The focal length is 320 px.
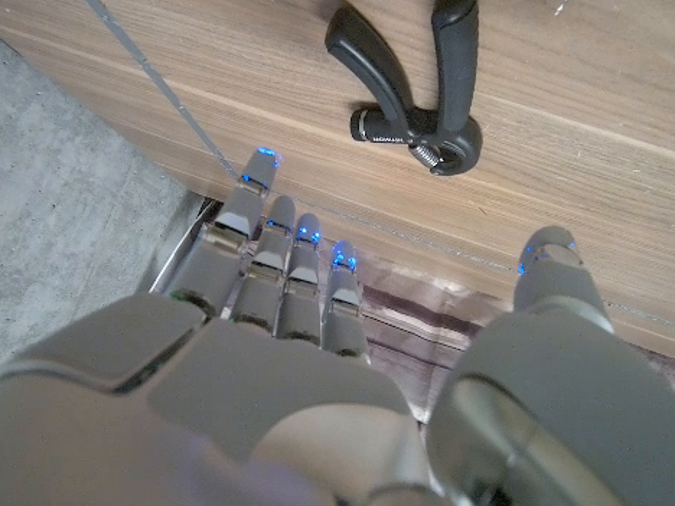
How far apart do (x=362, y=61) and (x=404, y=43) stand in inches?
1.14

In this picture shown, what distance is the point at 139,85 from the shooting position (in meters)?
0.369

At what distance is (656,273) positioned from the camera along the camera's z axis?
1.216ft

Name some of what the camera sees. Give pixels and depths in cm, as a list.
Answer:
- grip strengthener (455,74): 17.8 cm

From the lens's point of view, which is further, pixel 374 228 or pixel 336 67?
pixel 374 228

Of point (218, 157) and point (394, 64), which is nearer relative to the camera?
point (394, 64)

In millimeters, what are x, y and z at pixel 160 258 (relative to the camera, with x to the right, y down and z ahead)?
(-444, 14, 796)

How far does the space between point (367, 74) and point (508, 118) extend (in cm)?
10.4

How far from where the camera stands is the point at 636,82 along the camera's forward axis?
0.172 meters

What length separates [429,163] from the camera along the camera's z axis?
279mm

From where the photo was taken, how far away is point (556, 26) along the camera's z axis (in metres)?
0.160

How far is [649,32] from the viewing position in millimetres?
149

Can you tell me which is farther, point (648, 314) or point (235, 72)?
point (648, 314)

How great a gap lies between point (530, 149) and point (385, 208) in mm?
237

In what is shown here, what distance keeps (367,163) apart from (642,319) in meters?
0.566

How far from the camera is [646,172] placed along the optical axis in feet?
0.748

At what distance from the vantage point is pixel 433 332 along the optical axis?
2.492 feet

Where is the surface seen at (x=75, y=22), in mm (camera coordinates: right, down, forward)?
(-237, -193, 293)
